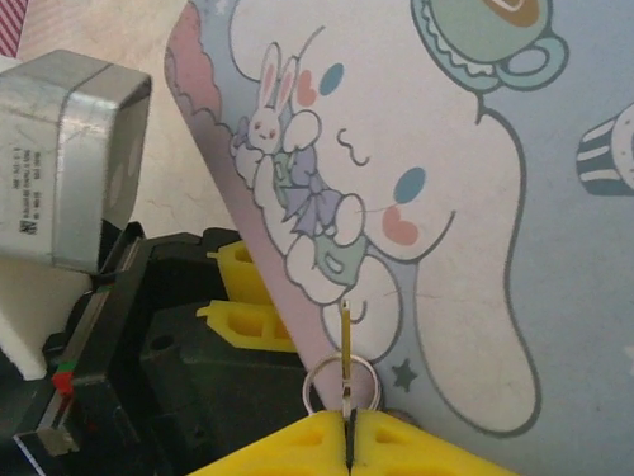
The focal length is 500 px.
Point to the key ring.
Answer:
(322,387)

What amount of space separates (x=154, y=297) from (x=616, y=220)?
122mm

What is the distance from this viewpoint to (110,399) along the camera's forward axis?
113 millimetres

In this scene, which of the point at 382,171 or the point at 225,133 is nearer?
the point at 382,171

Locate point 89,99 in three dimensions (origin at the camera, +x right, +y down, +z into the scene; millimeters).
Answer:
(-45, -27, 100)

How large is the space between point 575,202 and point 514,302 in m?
0.018

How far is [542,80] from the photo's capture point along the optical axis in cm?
8.1

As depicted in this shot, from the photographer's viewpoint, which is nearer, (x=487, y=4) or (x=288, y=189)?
(x=487, y=4)

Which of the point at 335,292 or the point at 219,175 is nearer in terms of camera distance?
the point at 335,292

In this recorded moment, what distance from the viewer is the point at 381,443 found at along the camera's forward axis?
7.6 cm

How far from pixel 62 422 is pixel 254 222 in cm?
6.2

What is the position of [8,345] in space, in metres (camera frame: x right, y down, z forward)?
(-0.074, 0.026, 0.121)

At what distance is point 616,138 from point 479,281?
30 millimetres

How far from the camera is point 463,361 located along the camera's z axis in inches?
3.31

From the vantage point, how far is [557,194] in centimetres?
7.7

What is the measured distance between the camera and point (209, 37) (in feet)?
0.489

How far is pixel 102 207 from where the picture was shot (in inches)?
4.22

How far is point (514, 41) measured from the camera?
0.275 feet
